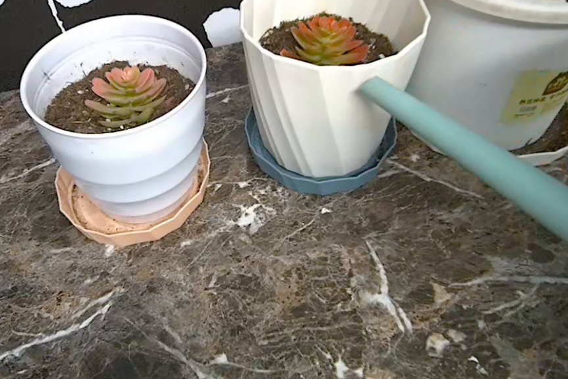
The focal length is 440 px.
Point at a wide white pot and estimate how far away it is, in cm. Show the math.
Position in the image: (134, 169)
Opposite edges: (113, 16), (113, 217)
Apparent size = 217 - 16 = 201 px
Physical size ≈ 14.9 cm
Distance = focal length · physical size / apparent size = 440 · 14.9 / 201 = 32.6 cm
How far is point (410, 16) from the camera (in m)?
0.337
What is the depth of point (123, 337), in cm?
31.5
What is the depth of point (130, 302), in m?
0.332
